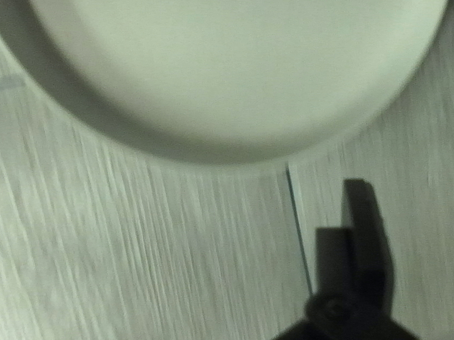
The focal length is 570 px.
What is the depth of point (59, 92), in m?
0.298
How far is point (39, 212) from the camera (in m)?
0.325
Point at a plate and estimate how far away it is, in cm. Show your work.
Location: (225, 35)
Edge pixels: (4, 42), (431, 42)
Apparent span = 431 - 4 = 427 px
Real span ≈ 22.5 cm
Distance = focal length × real span / apparent span = 570 × 22.5 / 427 = 30.0 cm
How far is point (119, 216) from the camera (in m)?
0.331
